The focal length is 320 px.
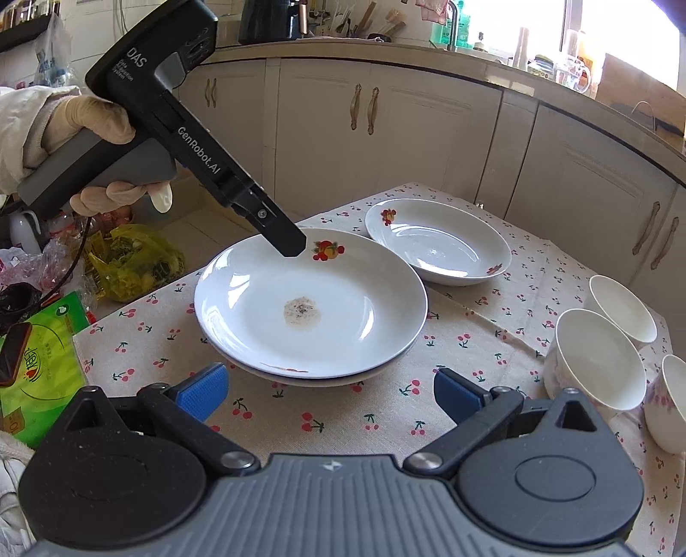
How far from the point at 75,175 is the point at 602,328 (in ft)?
1.452

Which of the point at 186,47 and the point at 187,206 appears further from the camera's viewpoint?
the point at 187,206

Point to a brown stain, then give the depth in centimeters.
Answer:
(308,300), 27.2 centimeters

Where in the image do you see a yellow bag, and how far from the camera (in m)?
(129, 262), 0.977 m

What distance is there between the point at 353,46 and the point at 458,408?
904mm

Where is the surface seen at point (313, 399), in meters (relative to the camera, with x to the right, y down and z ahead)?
(-0.013, 0.073, 0.211)

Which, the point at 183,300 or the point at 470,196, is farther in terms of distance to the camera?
the point at 470,196

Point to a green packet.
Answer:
(42, 363)

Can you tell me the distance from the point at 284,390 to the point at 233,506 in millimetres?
176

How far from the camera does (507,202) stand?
0.668m

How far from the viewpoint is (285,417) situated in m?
0.198

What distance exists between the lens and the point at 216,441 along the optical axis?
2.45 inches

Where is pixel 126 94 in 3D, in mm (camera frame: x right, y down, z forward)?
(-115, -112, 124)

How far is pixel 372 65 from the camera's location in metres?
0.706

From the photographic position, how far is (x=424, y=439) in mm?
189

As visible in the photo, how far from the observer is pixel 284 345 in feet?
0.761

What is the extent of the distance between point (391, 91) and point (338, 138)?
0.241 meters

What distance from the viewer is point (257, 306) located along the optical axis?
0.262m

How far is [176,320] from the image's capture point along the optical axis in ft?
0.840

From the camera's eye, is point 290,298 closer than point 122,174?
No
